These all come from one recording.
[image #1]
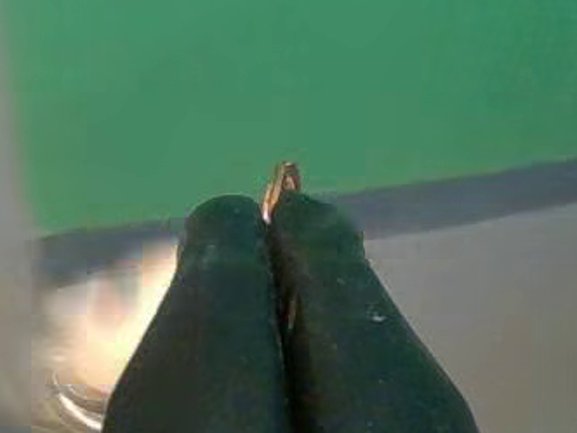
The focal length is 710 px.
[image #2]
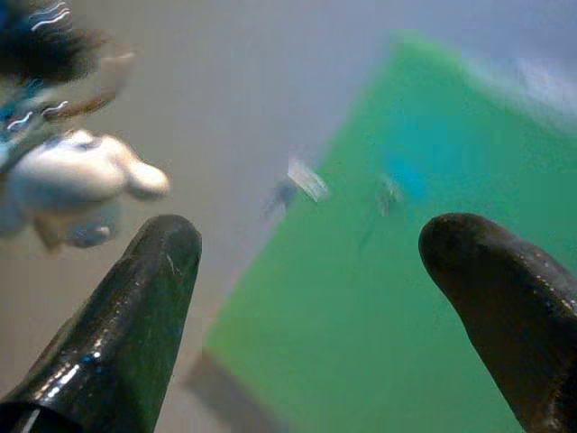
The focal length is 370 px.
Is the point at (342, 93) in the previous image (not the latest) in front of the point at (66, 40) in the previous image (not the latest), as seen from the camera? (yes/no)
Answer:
no
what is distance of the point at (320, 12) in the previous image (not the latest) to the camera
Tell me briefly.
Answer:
It's about 12 in away.
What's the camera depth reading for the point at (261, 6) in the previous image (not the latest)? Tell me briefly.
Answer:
Its depth is about 12 in.
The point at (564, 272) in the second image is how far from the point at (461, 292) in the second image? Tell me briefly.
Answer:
It's about 1 in.
